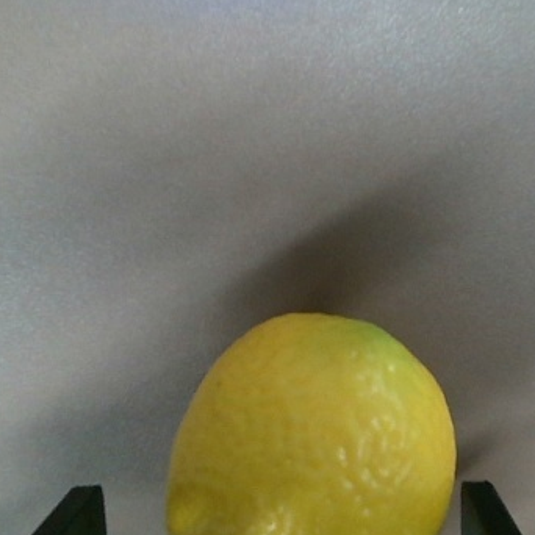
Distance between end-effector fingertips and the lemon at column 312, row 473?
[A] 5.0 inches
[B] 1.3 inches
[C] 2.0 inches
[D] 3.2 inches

[C]

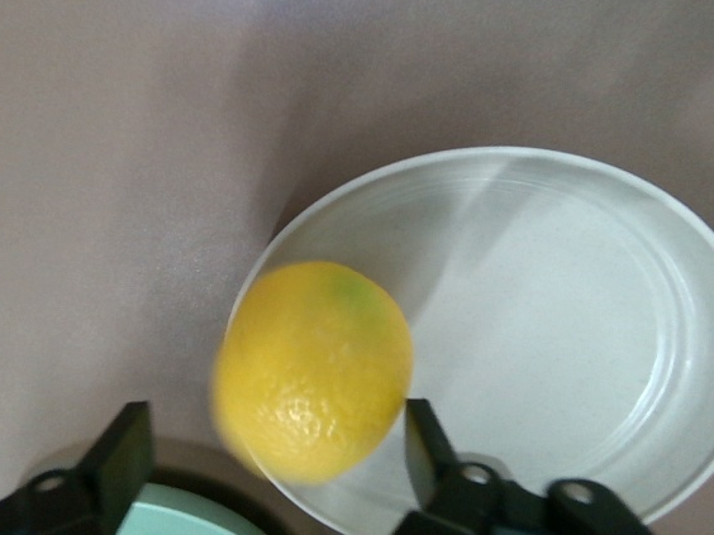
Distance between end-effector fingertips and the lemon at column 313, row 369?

1.0 inches

